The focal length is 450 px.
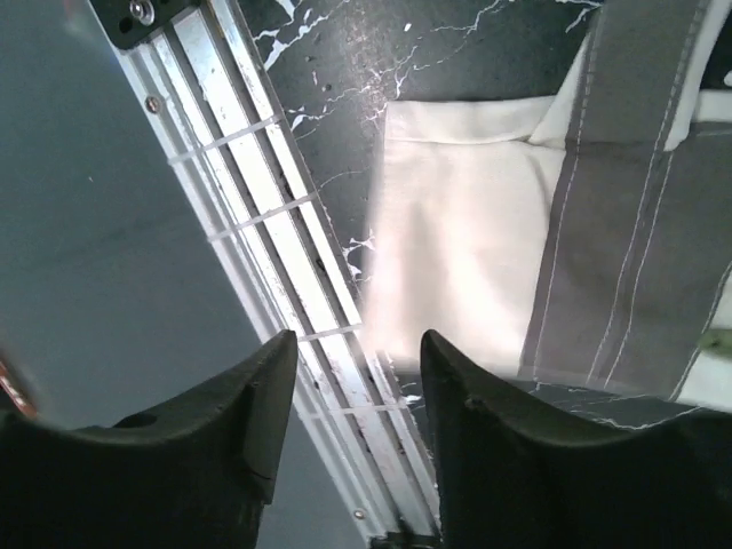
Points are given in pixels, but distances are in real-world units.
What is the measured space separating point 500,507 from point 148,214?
0.322m

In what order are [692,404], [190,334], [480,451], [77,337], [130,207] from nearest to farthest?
[480,451], [692,404], [130,207], [190,334], [77,337]

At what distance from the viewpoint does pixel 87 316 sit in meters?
0.408

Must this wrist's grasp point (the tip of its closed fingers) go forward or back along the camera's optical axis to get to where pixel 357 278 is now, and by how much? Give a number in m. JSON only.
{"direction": "forward", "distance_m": 0.132}

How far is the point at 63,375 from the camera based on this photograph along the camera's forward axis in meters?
0.476

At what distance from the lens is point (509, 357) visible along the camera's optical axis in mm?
263

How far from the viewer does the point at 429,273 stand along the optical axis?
25.9 cm

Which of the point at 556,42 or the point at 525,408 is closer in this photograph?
the point at 525,408

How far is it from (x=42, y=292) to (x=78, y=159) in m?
0.168

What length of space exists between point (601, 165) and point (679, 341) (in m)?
0.100

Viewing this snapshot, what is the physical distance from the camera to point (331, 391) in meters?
0.337

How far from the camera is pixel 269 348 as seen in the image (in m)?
0.122

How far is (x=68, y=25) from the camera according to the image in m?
0.276

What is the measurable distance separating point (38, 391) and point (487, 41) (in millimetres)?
592

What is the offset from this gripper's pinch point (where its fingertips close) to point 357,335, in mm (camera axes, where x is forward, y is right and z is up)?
(153, -4, -18)

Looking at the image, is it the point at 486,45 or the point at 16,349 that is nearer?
the point at 486,45

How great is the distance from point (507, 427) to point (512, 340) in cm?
19.9

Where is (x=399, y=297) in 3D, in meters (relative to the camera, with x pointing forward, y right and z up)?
(0.275, 0.020, -0.011)

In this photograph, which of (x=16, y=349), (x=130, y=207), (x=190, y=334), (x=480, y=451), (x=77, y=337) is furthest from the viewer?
(x=16, y=349)

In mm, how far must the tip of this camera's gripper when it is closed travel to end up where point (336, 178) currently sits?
132

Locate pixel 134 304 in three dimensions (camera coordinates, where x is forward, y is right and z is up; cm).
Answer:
(37.5, -19.5, -2.1)

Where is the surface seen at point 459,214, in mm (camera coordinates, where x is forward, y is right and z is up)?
(237, 49, 34)

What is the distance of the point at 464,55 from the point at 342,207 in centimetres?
10.3

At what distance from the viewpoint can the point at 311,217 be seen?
0.897 ft

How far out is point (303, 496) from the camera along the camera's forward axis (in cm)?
40.9

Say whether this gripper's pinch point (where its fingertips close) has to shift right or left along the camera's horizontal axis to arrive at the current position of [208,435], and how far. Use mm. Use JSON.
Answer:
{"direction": "left", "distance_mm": 21}

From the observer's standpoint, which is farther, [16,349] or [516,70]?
[16,349]
